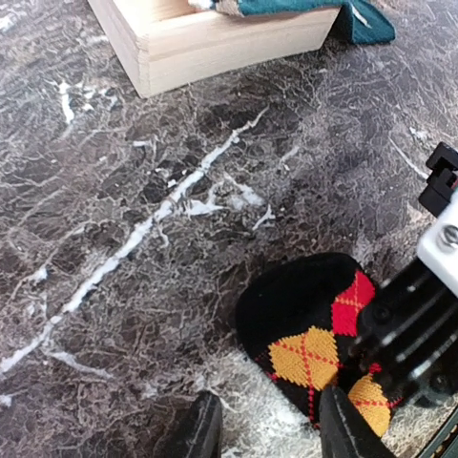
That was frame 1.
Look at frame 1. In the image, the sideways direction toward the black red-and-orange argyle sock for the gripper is right.
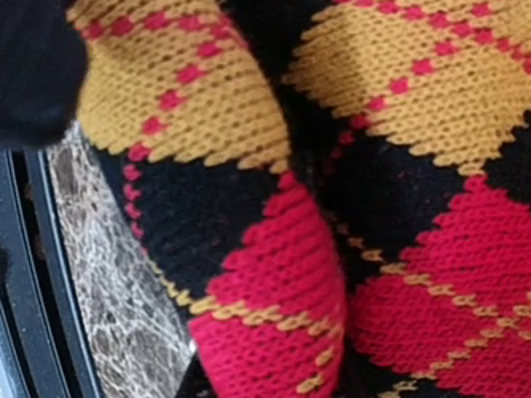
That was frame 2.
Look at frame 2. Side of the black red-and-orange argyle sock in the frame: right.
